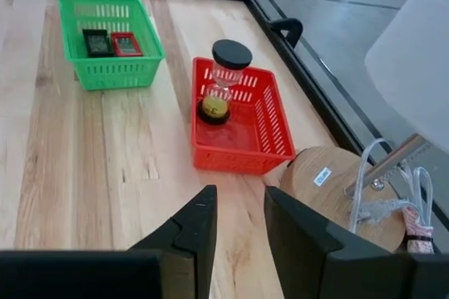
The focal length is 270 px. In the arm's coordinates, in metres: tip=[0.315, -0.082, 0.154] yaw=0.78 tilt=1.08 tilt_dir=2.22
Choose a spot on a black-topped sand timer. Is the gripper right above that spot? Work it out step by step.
Black-topped sand timer: pixel (224, 79)
Where the gripper would land: (181, 293)
Gap right in the picture ≈ 0.021 m
Gap up in the picture ≈ 0.217 m
Picture right, in the arm's axes = (cos(yaw), sin(yaw)) = (cos(0.78), sin(0.78)) = (0.711, 0.703)
Picture up, in the arm's axes = (-sin(yaw), cos(yaw)) = (-0.703, 0.711)
Move = gap right × picture right + gap up × picture up = 0.021 × (0.711, 0.703) + 0.217 × (-0.703, 0.711) = (-0.138, 0.169) m
New position = tip + move = (0.315, -0.082) + (-0.138, 0.169) = (0.177, 0.087) m
Distance to move = √((-0.138)² + 0.169²) = 0.218 m
Lined up (within 0.02 m)? 0.218 ≥ 0.02, so no
